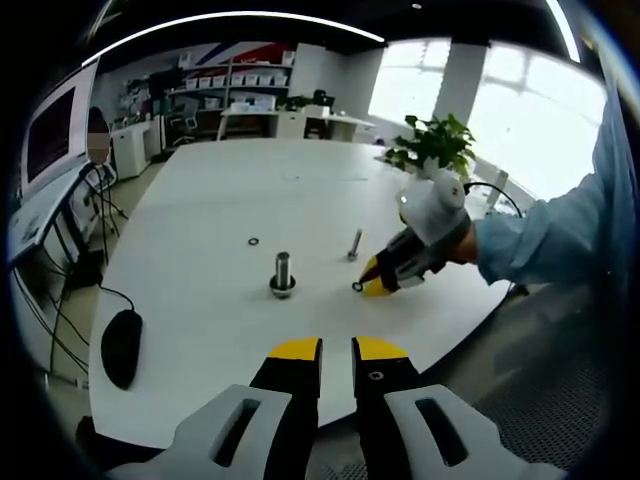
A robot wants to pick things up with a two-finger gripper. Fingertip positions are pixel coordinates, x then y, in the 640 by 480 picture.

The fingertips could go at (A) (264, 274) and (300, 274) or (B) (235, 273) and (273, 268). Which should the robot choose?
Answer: A

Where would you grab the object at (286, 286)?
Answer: [[264, 272], [301, 275]]

